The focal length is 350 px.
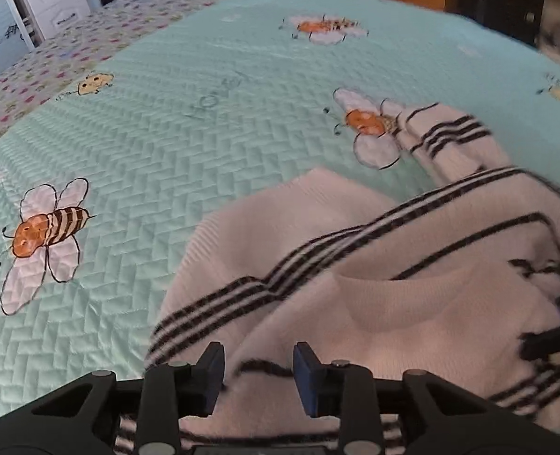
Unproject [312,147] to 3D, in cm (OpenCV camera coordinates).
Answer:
(3.0, -7.5, 32.2)

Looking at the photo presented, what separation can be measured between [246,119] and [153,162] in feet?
0.357

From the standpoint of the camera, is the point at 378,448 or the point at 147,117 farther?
the point at 147,117

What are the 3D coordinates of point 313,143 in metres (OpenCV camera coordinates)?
(0.032, -0.080, 0.326)

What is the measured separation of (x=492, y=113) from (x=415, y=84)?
10.2cm

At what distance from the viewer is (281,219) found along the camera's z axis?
0.848 feet

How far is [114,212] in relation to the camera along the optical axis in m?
0.303

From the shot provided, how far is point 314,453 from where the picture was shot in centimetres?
5.5

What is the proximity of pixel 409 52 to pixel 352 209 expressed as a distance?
0.343 meters

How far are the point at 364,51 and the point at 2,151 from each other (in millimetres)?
596

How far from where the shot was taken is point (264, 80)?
41.8 centimetres

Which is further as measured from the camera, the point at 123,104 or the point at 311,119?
the point at 123,104

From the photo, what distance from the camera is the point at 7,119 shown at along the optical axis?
0.525 metres

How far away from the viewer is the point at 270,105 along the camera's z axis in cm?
37.7

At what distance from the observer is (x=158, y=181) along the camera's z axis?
0.319 m

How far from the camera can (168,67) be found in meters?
0.495

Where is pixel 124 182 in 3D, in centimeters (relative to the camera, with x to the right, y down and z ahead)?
(-15.7, -4.9, 32.8)

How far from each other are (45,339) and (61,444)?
0.787ft

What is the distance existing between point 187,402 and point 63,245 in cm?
27.3

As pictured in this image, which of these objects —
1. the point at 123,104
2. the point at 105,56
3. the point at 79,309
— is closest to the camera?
the point at 79,309

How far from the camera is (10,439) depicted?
1.73 inches

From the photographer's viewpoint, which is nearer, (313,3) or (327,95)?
(327,95)

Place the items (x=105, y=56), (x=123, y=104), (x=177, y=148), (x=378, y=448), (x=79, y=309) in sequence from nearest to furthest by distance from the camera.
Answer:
(x=378, y=448) < (x=79, y=309) < (x=177, y=148) < (x=123, y=104) < (x=105, y=56)
